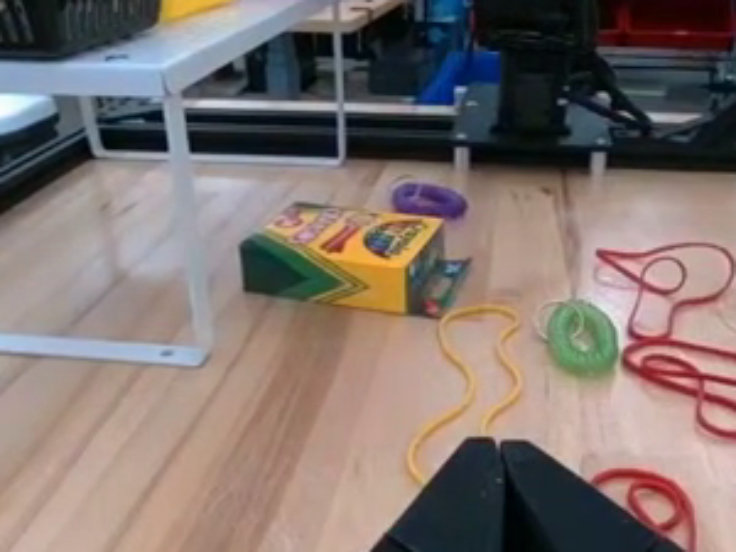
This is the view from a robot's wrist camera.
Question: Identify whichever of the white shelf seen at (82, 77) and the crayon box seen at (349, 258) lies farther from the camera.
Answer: crayon box

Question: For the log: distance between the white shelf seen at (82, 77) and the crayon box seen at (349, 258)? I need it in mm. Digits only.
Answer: 155

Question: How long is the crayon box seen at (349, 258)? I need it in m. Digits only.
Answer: 0.111

